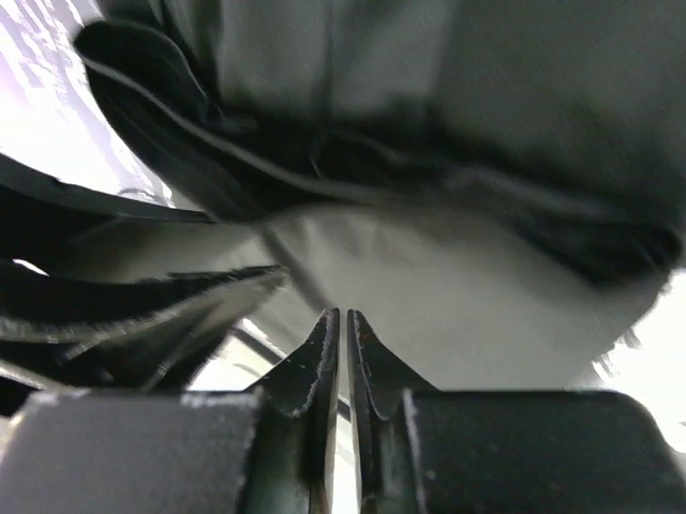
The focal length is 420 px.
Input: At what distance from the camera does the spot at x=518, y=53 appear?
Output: 10.2cm.
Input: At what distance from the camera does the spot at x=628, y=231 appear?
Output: 11.3cm.
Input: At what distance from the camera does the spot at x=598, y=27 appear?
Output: 9.0cm.
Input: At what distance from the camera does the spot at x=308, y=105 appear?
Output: 15.6cm.
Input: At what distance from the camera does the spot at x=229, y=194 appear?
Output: 20.7cm.
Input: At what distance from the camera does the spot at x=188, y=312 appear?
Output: 14.8cm.
